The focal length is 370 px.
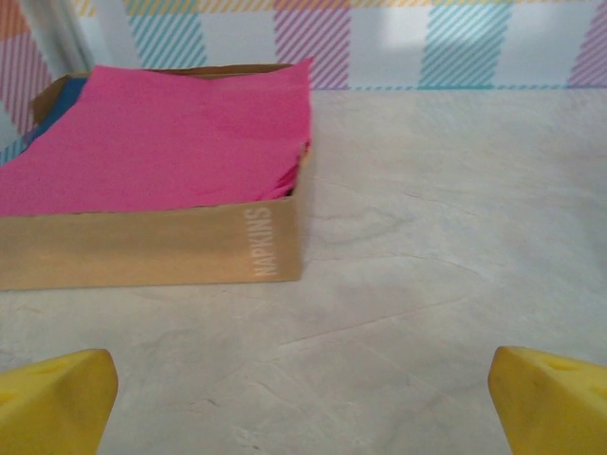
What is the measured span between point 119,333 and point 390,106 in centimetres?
33.0

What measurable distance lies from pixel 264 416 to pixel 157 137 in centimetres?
20.0

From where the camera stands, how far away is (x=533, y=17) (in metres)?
0.406

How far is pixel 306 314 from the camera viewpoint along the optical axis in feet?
0.636

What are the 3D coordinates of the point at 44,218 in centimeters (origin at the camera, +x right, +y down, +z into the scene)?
(-11.9, -0.5, 17.2)

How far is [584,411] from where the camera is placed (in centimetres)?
6.4

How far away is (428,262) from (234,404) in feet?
0.433

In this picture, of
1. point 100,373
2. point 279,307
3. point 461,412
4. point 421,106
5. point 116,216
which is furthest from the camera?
point 421,106

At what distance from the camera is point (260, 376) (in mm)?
168

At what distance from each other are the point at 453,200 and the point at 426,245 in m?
0.055

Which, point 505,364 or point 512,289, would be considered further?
point 512,289

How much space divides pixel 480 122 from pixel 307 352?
0.962 feet

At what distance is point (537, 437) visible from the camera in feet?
0.252

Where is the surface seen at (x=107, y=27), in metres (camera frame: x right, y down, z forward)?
(-0.231, -0.244, 0.446)

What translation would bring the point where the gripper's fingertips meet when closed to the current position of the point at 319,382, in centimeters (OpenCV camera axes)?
(0.9, 3.3, 7.3)

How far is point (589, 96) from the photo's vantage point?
39.2 centimetres

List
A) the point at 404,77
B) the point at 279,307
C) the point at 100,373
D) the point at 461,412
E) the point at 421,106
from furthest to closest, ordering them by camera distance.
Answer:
the point at 404,77
the point at 421,106
the point at 279,307
the point at 461,412
the point at 100,373

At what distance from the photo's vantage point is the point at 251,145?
25.0 centimetres

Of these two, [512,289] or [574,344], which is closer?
[574,344]

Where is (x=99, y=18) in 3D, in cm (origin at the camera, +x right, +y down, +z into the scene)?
(-23.8, -25.2, 44.2)

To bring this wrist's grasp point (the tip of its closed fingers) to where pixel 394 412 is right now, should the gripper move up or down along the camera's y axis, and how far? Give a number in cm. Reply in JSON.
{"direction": "down", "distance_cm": 4.1}

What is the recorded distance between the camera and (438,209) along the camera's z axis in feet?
0.838

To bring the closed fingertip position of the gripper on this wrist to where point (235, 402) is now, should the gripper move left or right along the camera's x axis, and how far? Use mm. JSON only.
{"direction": "left", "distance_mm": 28}

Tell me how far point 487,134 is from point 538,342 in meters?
0.222

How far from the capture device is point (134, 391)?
16.5 cm

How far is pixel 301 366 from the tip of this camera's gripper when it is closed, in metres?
0.084

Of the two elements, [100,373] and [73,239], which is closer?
[100,373]
